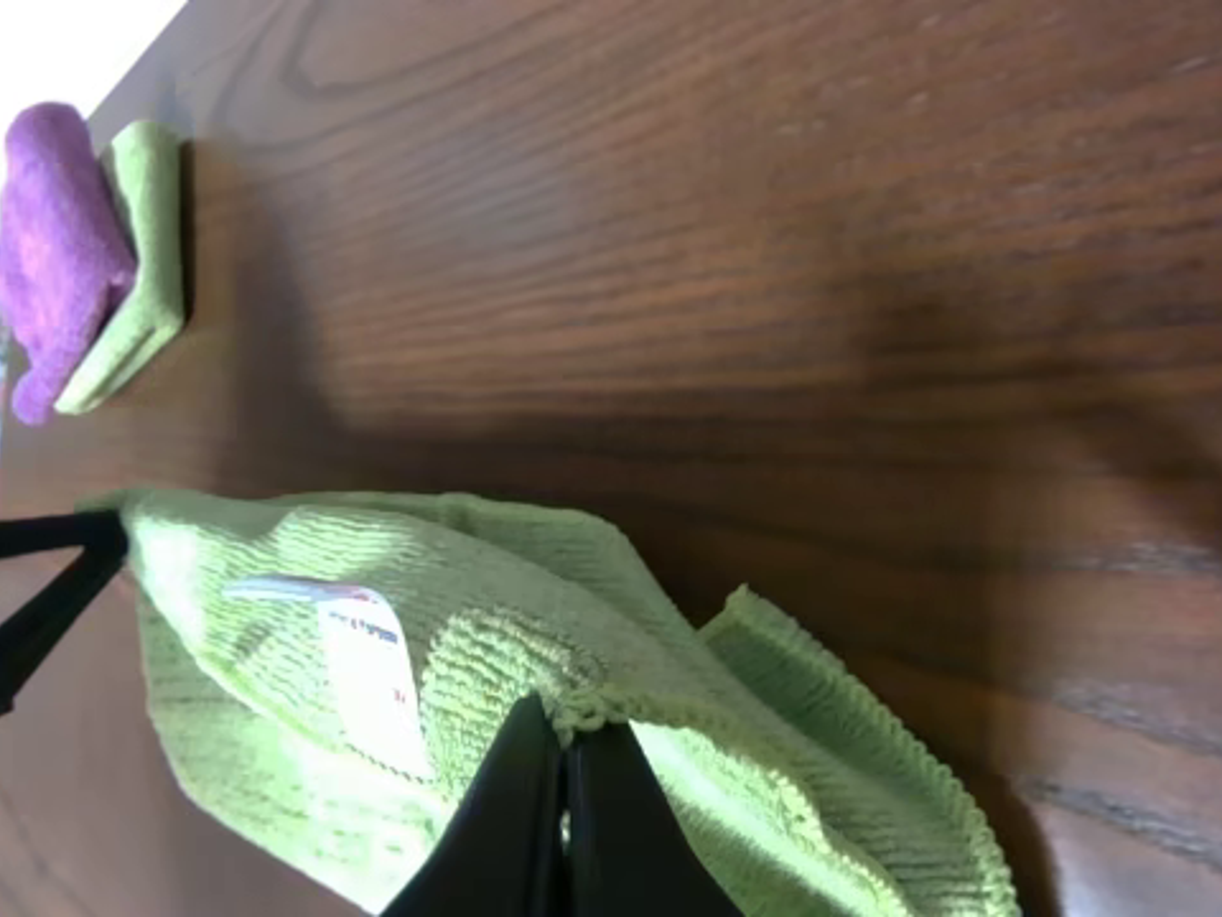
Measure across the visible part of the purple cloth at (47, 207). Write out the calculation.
True size ≈ 13.7 cm
Edge pixels: (27, 110), (80, 359)
Size in the image = √((80 - 27)² + (359 - 110)²) = 255 px
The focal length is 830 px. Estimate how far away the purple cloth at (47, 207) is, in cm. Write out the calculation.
Distance = focal length × true size / size in the image = 830 × 13.7 / 255 = 44.6 cm
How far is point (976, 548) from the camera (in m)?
0.140
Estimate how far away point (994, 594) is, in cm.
13.7
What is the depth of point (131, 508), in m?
0.290
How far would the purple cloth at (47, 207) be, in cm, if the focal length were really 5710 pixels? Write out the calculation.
Distance = focal length × true size / size in the image = 5710 × 13.7 / 255 = 306.8 cm
